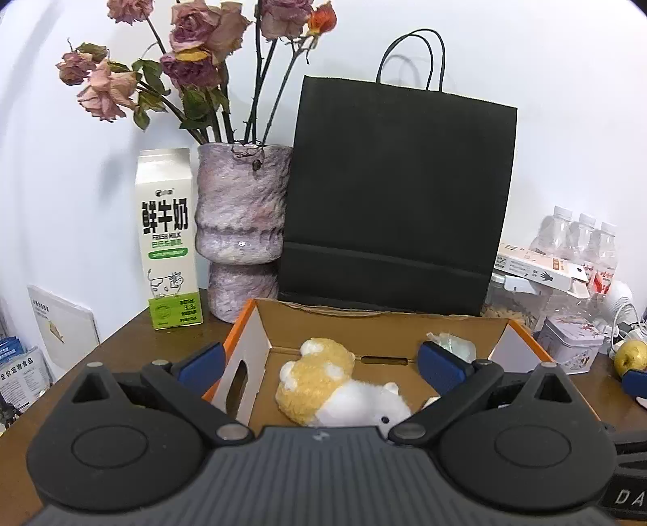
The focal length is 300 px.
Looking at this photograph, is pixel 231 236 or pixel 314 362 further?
pixel 231 236

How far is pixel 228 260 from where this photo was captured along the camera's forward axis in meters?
0.359

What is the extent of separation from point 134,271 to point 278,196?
0.407 metres

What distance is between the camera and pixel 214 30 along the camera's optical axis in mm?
204

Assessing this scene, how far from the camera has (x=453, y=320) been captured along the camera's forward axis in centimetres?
33.5

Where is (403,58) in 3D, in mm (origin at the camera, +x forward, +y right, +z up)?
(357, 121, 312)

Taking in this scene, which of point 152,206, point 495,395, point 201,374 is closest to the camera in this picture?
point 495,395

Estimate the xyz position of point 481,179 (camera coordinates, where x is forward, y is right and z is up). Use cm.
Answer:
(29.2, 17.7, 10.1)

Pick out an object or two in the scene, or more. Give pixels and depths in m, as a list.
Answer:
- yellow-and-white plush toy (324, 382): 0.238 m

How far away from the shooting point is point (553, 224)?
374 mm

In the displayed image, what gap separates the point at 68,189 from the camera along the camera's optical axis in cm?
52.3

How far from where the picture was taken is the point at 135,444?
0.047 meters

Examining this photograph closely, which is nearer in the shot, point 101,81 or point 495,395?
point 495,395

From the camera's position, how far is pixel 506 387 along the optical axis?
0.260ft

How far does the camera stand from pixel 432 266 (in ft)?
1.106

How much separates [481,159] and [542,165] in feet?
0.651

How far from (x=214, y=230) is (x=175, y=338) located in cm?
15.2

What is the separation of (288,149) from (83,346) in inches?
33.31
